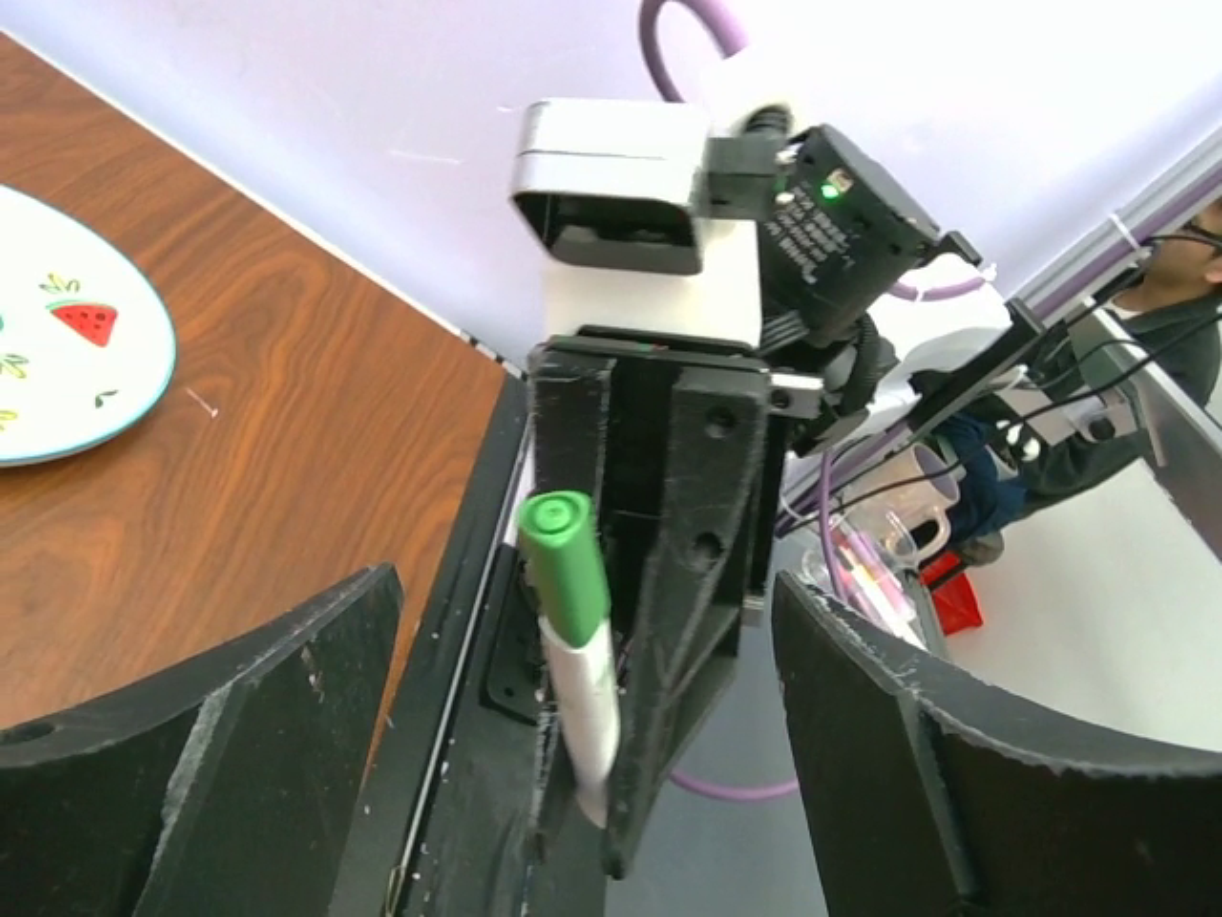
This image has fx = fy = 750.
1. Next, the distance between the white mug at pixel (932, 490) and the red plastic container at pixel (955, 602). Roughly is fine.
approx 1.93 meters
